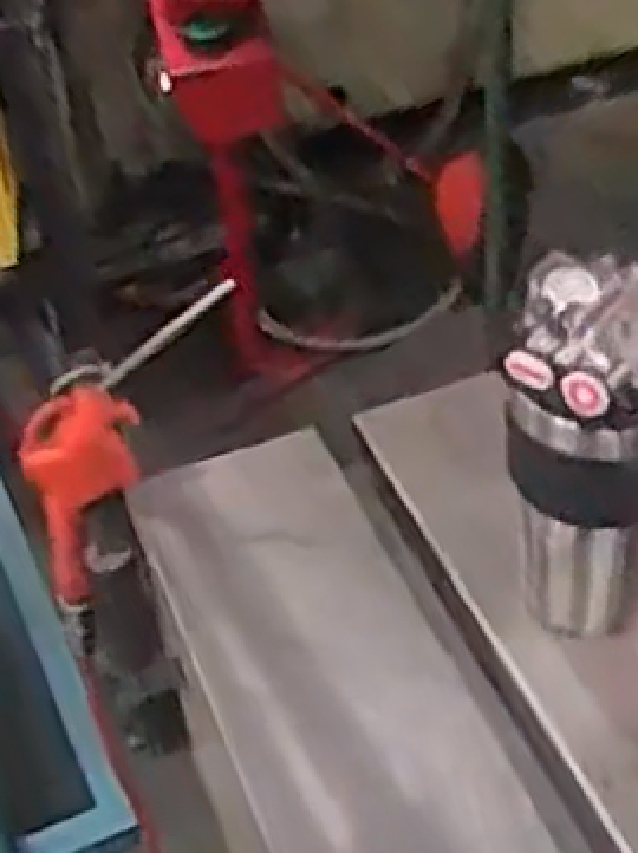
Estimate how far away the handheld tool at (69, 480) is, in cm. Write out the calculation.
Opposite edges: (77, 383), (77, 607)
Real size parallel to the image plane: about 12.7 cm
Apparent size = 607 - 383 = 224 px
Focal length: about 1490 px
Distance = focal length * real size / apparent size = 1490 * 12.7 / 224 = 84.5 cm
